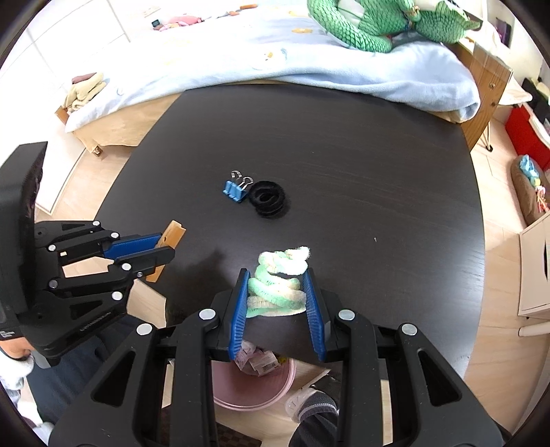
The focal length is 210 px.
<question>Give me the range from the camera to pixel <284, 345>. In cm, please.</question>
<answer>around 16.8 centimetres</answer>
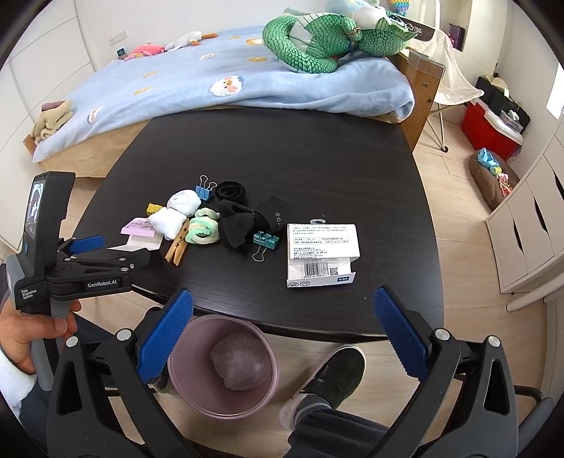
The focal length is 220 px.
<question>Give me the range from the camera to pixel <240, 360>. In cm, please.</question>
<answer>around 46.1 centimetres</answer>
